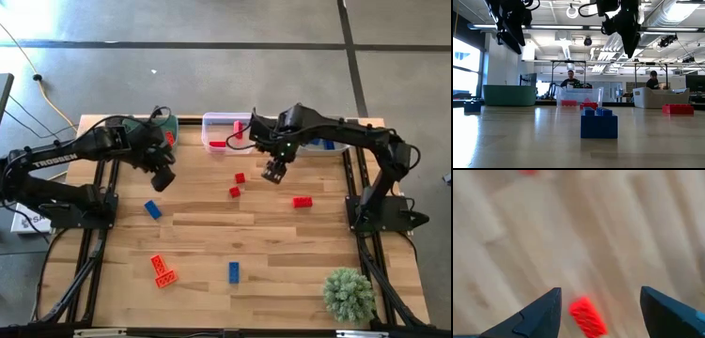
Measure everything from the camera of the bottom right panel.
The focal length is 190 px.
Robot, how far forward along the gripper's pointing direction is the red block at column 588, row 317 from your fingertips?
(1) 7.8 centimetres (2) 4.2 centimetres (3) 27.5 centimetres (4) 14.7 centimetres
(4) 14.7 centimetres
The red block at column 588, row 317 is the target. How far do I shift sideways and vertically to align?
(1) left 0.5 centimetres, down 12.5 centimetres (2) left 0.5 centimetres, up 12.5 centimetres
(1) left 0.5 centimetres, down 12.5 centimetres
